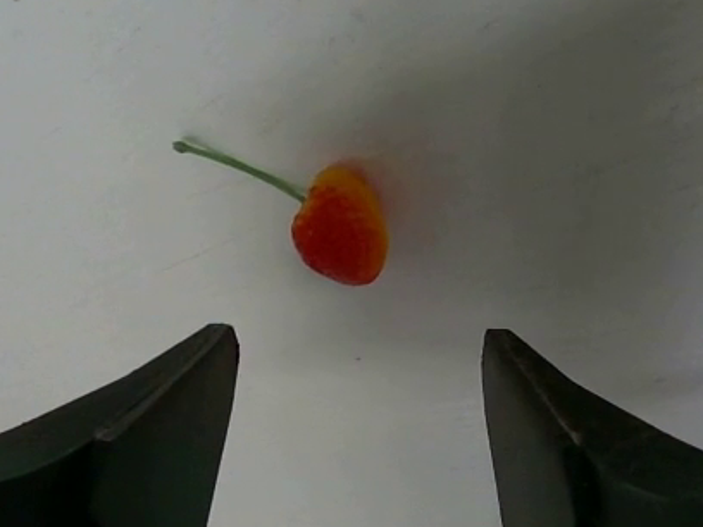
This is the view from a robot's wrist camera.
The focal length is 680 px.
Question: If you stretched a string from point (488,324) straight to point (350,30), how long would it be? A rough figure will do.
Answer: roughly 3 inches

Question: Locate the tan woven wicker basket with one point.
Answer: I'd need a view that shows the tan woven wicker basket, and this one doesn't.

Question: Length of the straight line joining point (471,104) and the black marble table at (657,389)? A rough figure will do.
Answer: I don't see the black marble table anywhere in the frame.

